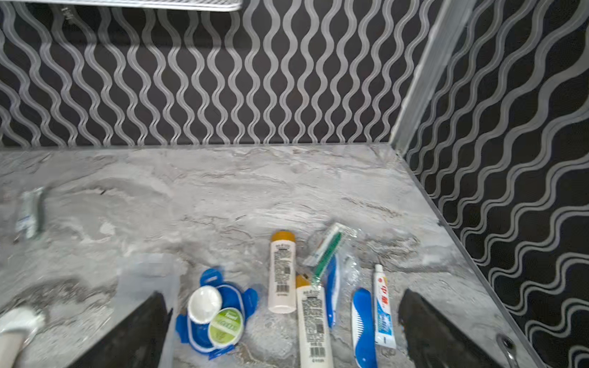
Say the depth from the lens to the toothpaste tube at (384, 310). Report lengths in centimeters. About 37.7 centimeters.
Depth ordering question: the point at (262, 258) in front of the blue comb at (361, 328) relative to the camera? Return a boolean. False
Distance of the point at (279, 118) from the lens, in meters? About 0.639 meters.
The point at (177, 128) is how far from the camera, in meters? About 0.608 meters.
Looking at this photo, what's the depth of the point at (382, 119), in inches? About 26.5 inches.
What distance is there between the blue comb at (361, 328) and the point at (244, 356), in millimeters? About 170 millimeters.
